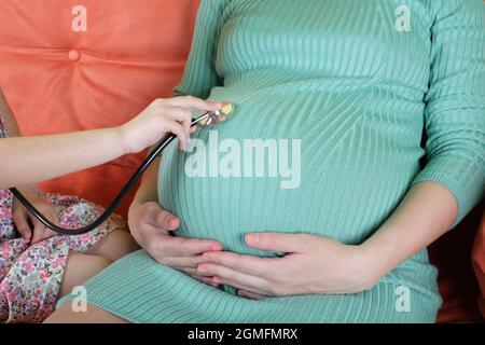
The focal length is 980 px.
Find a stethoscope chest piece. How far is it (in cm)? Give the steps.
Pixel: (216, 115)
Endpoints: (197, 124), (234, 107)
Apparent span = sqrt((234 - 197)^2 + (124 - 107)^2) = 41 px
Physical span ≈ 4.3 cm
Distance from the camera = focal length * physical span / apparent span = 980 * 4.3 / 41 = 102.8 cm
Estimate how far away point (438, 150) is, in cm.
113.0
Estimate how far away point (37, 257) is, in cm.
113.9
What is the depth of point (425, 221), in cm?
104.2
